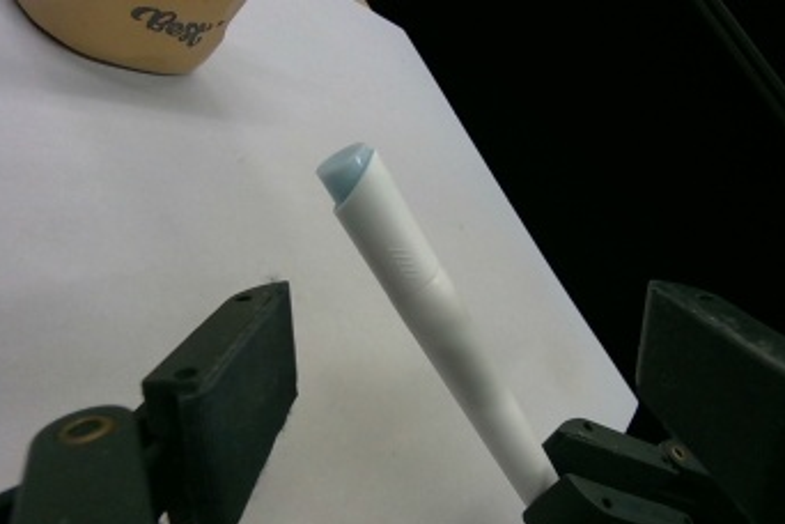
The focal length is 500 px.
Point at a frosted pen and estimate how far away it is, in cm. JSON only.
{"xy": [372, 212], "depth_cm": 9.1}
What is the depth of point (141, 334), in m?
0.163
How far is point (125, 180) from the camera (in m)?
0.189
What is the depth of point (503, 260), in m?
0.446
